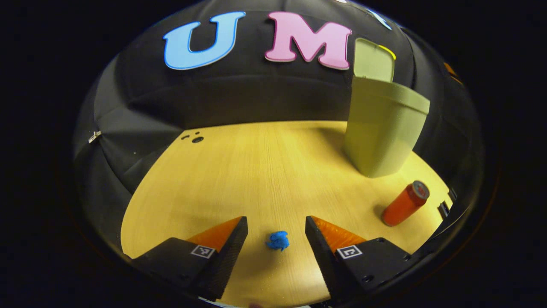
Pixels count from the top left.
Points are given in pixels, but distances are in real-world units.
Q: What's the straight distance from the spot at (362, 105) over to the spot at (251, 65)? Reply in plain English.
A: 0.393m
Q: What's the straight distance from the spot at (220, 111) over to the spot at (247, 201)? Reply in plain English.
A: 0.428m
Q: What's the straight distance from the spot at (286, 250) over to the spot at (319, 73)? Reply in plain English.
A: 0.643m
